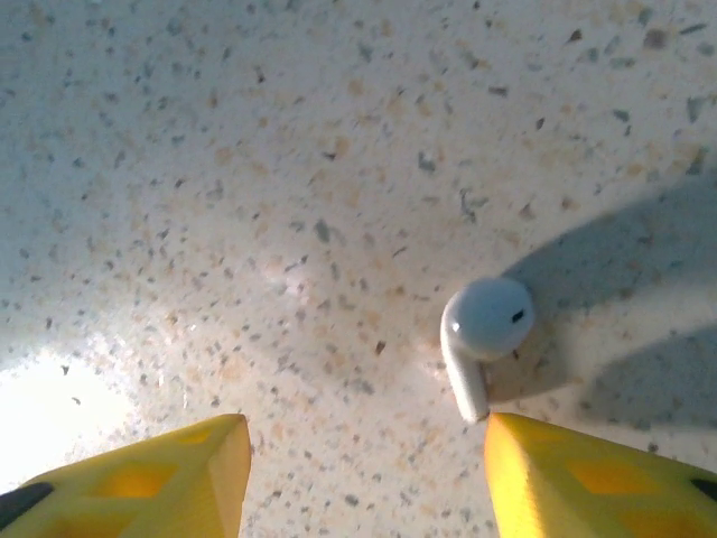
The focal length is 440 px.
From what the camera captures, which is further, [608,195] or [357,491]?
[357,491]

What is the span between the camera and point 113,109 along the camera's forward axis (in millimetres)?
102

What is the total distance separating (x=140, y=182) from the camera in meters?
0.11

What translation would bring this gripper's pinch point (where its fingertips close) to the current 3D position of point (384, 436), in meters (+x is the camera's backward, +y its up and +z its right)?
(-0.015, -0.006, 0.005)

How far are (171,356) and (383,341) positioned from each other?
62mm

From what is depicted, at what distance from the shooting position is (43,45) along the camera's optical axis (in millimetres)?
102

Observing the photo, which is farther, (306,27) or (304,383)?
(304,383)

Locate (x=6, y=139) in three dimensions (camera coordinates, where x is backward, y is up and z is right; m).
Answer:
(-0.115, 0.035, -0.093)

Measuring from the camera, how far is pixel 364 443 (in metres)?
0.11

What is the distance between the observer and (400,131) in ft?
0.28

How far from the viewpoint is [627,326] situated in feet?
0.27

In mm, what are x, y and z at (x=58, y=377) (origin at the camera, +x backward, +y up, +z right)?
(-139, -33, -96)

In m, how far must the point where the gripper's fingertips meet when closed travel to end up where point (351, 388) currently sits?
0.02

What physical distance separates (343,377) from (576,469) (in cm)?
5.4

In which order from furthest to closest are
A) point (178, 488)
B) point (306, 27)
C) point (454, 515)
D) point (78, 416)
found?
point (78, 416), point (454, 515), point (306, 27), point (178, 488)

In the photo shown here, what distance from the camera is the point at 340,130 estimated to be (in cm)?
8.8

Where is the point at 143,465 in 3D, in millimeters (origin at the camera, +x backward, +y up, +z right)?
(-71, -31, -35)

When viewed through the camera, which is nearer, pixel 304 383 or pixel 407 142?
pixel 407 142

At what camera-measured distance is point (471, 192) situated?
8.4 centimetres

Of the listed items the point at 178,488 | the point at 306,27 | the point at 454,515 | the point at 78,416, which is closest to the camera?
the point at 178,488

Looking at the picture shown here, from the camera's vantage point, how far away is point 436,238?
0.09m

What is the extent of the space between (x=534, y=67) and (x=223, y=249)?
76 mm

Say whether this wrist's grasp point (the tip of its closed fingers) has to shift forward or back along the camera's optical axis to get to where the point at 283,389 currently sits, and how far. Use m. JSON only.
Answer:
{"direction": "forward", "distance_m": 0.020}

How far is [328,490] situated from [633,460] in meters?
0.08

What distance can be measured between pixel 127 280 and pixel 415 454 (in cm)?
8.8

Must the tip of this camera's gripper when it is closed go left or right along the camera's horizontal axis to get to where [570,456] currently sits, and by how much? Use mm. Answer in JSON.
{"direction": "right", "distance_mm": 33}

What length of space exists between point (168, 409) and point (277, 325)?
50 mm
